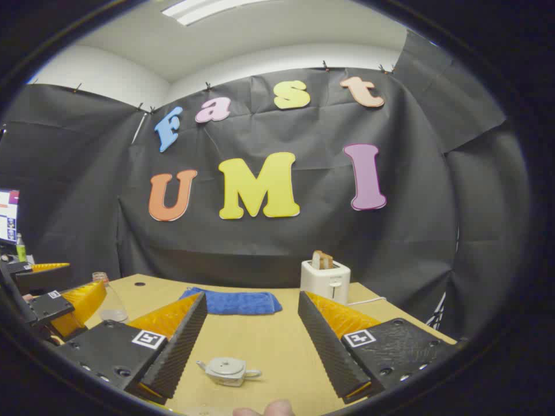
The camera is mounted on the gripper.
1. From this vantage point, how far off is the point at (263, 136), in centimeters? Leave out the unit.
82.0
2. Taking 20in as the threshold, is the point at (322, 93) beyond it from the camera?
Yes
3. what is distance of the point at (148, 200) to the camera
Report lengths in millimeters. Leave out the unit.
851
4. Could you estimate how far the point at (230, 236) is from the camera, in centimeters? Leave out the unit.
74.7
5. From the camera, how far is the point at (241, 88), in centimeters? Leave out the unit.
93.7
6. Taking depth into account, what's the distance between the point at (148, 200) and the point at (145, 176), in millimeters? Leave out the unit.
195
